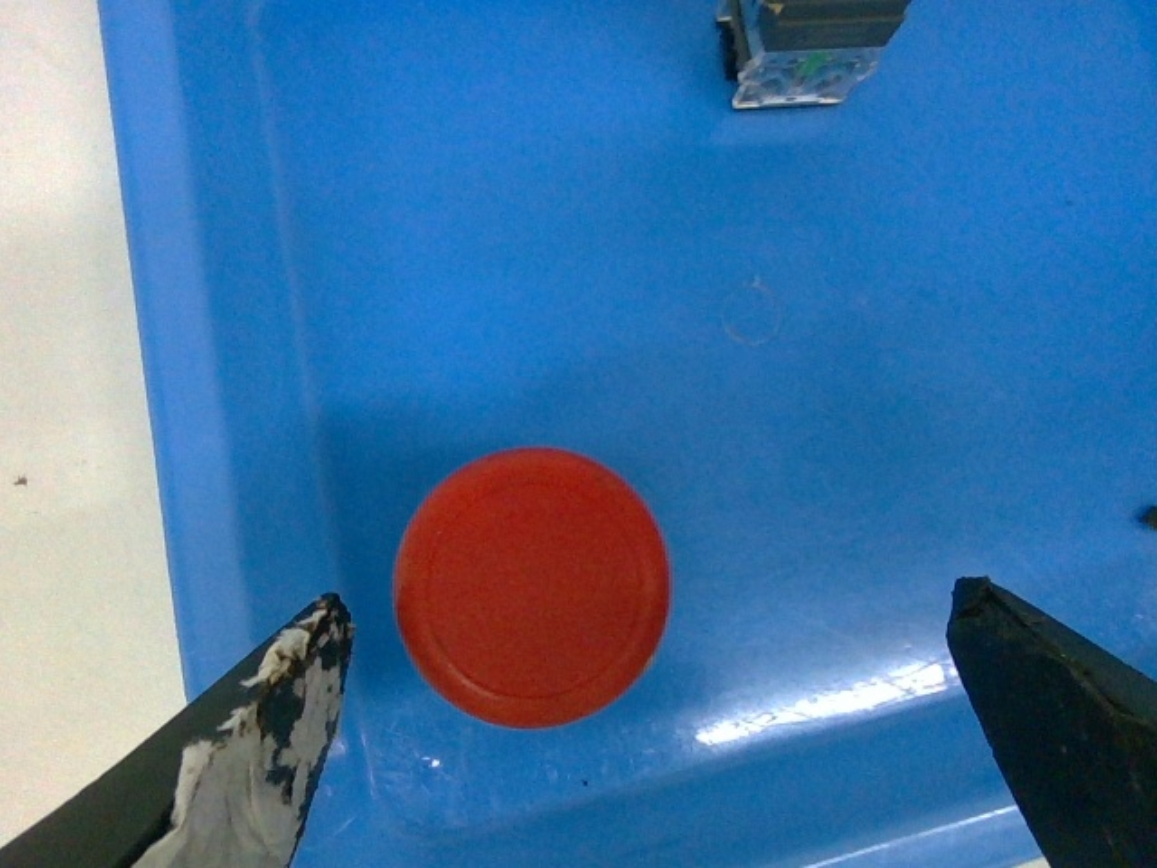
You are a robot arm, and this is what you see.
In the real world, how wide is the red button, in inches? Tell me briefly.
Roughly 1.4 in.

